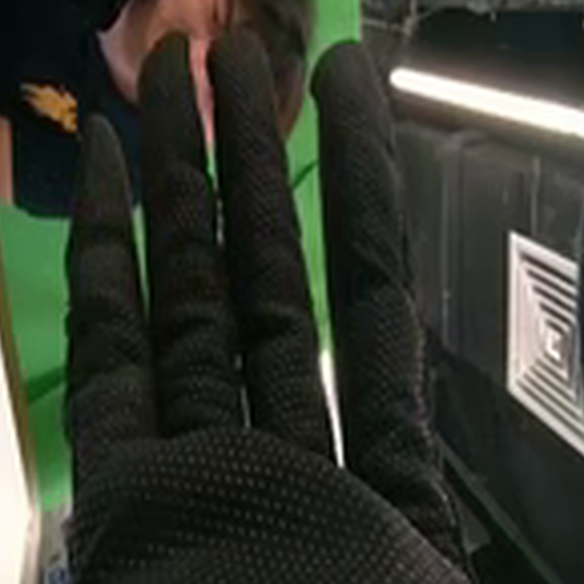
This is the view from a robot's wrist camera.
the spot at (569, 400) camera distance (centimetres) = 159
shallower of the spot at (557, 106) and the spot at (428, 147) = spot at (557, 106)
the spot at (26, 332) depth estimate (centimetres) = 120
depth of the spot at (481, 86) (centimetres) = 162
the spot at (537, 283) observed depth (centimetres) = 161
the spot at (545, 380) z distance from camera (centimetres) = 164
